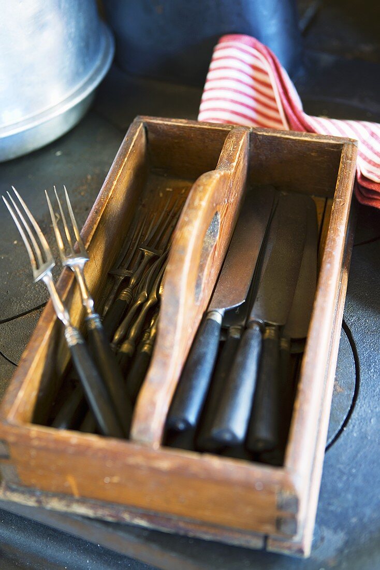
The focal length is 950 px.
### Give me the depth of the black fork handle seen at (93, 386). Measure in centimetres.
65.1 centimetres

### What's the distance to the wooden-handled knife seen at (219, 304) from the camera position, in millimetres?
723 millimetres

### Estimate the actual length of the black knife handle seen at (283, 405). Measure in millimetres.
91 millimetres

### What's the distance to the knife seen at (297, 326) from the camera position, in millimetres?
714 millimetres

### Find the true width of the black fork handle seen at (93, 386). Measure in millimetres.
15 millimetres

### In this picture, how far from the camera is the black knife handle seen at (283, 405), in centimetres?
67.2 centimetres

